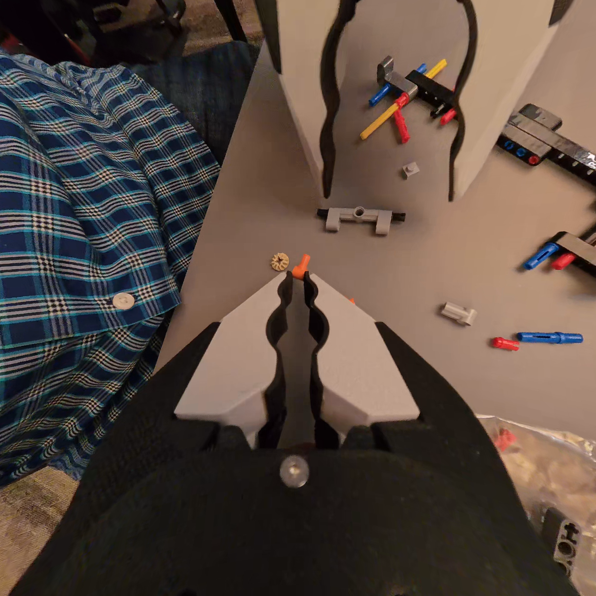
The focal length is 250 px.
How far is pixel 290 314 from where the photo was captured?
16.6cm

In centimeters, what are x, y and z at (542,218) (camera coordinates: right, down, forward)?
(13.4, -4.4, 13.7)

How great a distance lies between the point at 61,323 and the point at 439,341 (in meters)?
0.191

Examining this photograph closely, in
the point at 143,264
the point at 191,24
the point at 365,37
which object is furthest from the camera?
the point at 191,24

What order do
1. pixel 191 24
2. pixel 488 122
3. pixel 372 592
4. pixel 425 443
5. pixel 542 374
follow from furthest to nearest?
pixel 191 24
pixel 542 374
pixel 488 122
pixel 425 443
pixel 372 592

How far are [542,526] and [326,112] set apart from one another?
0.209 m

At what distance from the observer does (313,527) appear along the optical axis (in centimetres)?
4.2

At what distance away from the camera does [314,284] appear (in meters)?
0.117

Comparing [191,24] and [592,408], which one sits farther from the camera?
[191,24]

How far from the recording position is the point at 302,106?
0.380ft

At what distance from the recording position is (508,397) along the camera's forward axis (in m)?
0.126

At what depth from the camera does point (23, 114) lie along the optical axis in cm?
13.9

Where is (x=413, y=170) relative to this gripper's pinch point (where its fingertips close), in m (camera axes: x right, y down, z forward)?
(0.073, -0.066, 0.007)

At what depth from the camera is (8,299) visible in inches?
4.17

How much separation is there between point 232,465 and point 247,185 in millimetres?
193

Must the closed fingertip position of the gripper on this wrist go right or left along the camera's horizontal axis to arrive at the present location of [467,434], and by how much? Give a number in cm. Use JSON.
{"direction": "right", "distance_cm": 4.0}

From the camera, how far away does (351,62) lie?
7.61 inches

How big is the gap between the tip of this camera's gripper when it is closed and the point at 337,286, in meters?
0.028

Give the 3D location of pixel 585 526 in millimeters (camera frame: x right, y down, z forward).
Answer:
(124, 99, 108)

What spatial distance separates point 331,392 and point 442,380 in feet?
0.109

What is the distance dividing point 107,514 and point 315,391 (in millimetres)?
50

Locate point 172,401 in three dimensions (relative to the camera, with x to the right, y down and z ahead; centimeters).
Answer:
(-3.3, 2.7, 6.6)

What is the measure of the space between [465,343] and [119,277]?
0.197m

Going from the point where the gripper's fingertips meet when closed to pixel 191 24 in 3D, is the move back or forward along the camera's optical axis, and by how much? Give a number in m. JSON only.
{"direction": "forward", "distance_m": 1.261}

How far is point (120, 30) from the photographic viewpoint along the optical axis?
4.545 feet

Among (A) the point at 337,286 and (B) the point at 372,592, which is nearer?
(B) the point at 372,592
